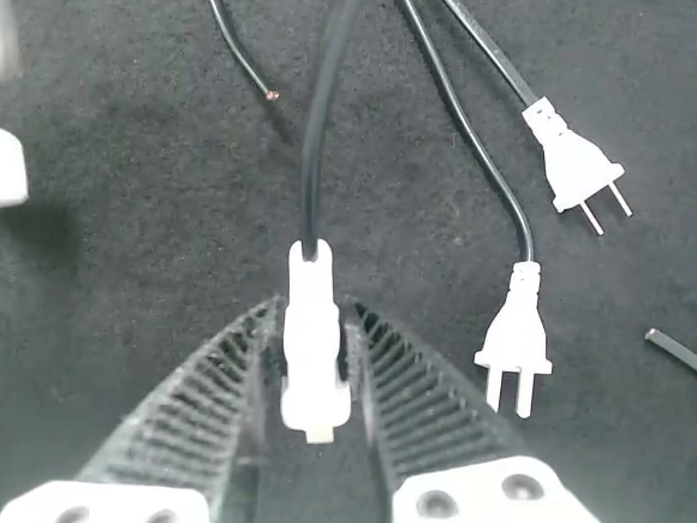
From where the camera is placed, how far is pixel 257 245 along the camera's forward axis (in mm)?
196

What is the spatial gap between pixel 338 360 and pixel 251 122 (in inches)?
4.37

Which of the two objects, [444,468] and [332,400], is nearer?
[444,468]

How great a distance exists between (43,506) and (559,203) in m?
0.18

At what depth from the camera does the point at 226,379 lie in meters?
0.10

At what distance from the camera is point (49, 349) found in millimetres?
192

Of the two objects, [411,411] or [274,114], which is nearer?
[411,411]

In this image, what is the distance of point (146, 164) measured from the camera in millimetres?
199

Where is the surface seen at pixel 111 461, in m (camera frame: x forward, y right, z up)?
(0.086, -0.037, -0.031)

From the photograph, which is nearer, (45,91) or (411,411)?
(411,411)

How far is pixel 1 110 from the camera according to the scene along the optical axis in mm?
200

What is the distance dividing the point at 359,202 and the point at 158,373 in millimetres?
93

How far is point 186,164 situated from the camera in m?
0.20

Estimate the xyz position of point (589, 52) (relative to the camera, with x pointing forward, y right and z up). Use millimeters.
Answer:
(206, 92, 80)

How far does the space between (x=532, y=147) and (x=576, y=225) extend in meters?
0.03

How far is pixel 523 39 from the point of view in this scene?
0.677ft

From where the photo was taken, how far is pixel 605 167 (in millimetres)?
189

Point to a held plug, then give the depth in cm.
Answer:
(311, 346), 12.3 cm
